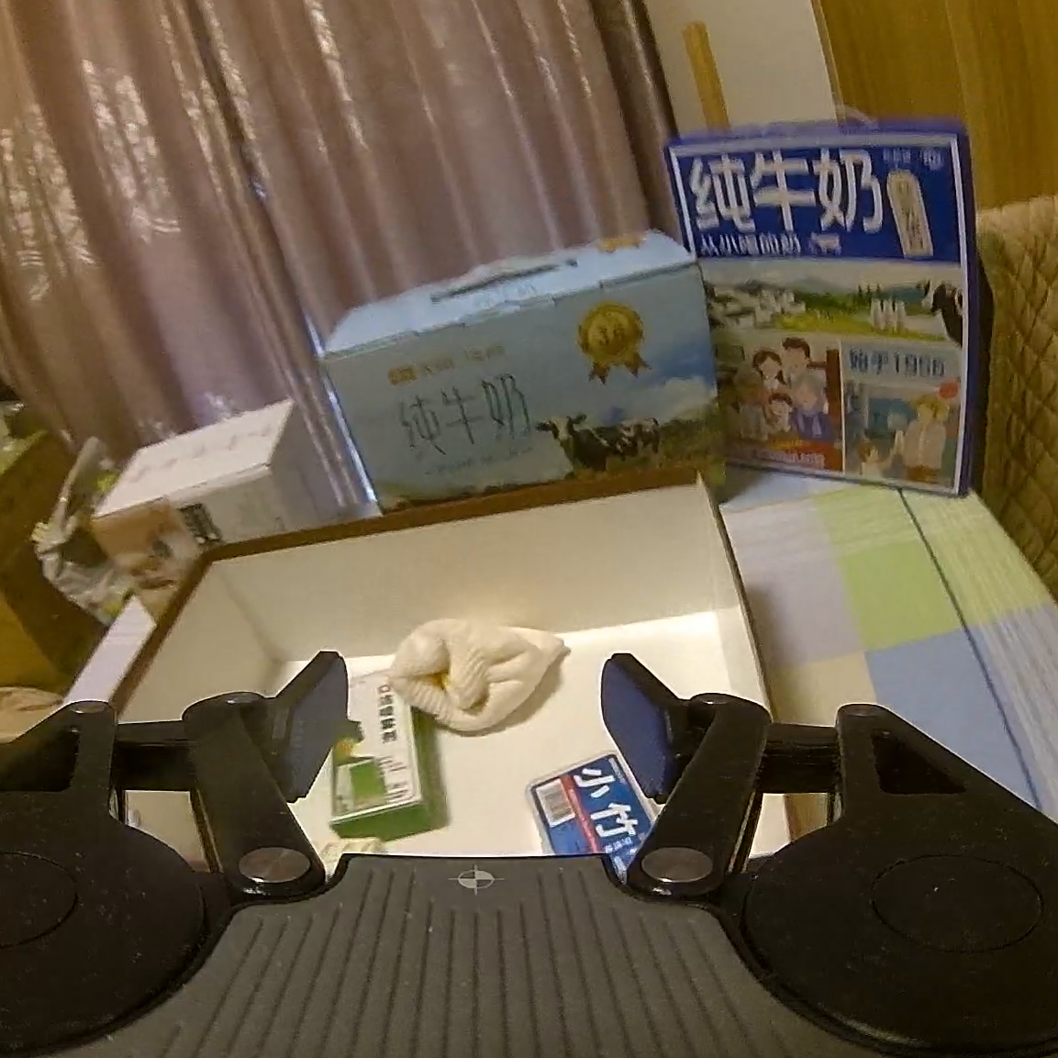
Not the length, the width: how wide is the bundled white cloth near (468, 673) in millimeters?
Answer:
About 89 millimeters
